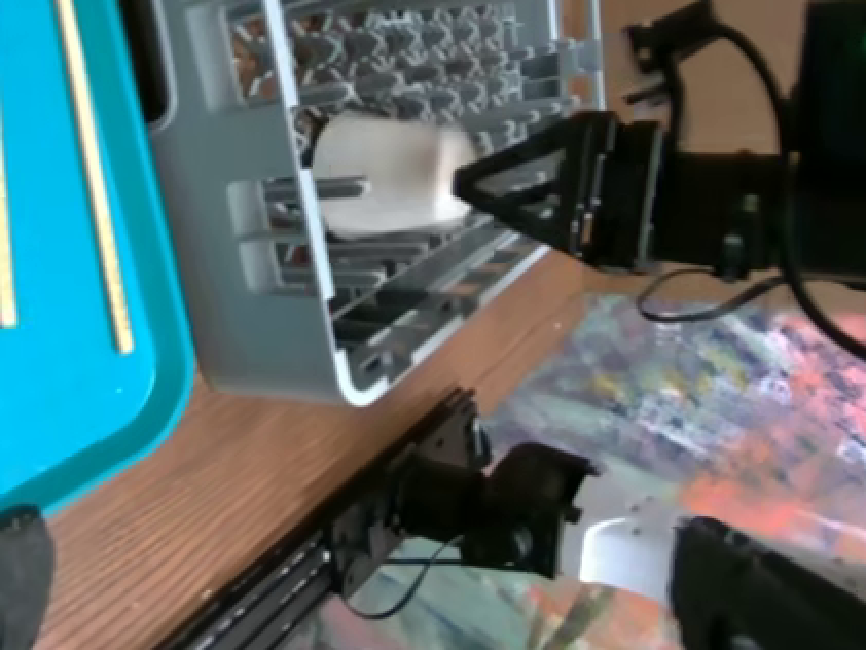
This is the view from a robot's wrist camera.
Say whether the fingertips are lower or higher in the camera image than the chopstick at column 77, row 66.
Lower
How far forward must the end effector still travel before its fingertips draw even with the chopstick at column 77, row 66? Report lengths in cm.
26.7 cm
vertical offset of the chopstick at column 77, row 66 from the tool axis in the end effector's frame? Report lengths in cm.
3.5 cm up
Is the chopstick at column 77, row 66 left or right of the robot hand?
Left
